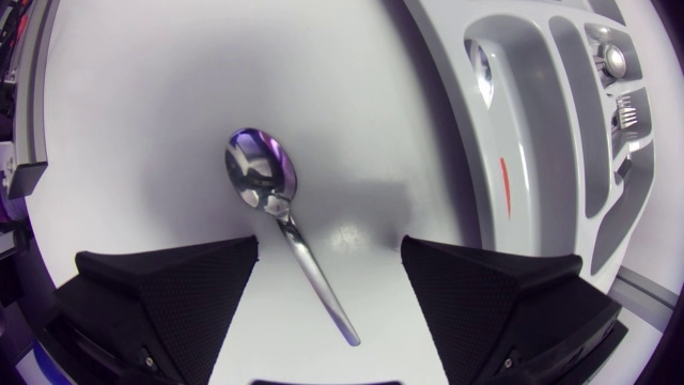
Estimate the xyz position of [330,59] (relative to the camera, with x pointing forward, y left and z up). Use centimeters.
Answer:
(10.5, 0.1, 5.7)

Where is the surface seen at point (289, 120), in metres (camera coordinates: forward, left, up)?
(0.108, 0.020, 0.027)

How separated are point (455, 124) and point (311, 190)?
81 millimetres

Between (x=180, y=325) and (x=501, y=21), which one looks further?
(x=501, y=21)

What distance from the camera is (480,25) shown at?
0.08m

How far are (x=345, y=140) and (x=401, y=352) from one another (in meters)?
0.14

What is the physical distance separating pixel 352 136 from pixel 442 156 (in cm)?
4.8

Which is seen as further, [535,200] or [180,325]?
[535,200]

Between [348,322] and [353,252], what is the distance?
0.05m

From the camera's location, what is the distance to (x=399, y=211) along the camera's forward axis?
11.7cm

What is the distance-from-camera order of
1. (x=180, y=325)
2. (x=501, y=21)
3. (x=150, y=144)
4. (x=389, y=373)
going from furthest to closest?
(x=389, y=373) > (x=150, y=144) > (x=501, y=21) > (x=180, y=325)

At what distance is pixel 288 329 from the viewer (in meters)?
0.12

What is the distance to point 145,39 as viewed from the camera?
0.10 m

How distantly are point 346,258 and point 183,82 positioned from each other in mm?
125

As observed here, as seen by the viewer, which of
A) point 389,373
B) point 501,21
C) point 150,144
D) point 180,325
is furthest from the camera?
point 389,373

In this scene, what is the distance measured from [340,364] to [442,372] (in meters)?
0.10

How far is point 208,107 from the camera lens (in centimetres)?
10.5

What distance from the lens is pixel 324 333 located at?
12.4 centimetres

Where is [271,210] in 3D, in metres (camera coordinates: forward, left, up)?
(0.107, 0.027, -0.014)

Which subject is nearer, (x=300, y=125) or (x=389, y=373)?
(x=300, y=125)

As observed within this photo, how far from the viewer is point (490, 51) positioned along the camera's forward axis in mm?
103

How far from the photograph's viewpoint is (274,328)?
0.12 meters

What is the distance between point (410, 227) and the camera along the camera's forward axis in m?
0.12
